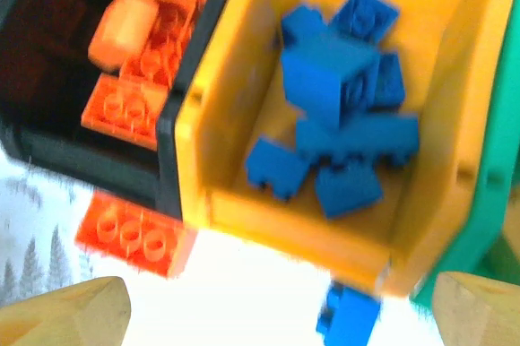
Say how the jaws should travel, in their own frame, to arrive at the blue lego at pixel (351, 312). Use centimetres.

3.6 centimetres right; 7.1 centimetres down; 5.4 centimetres forward

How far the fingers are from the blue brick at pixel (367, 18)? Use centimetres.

Approximately 17.5 centimetres

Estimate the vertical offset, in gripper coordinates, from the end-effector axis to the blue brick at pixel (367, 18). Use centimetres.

5.9 centimetres up

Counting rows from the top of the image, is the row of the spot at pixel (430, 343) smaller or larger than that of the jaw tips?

Larger

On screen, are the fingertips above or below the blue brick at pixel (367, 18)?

Below

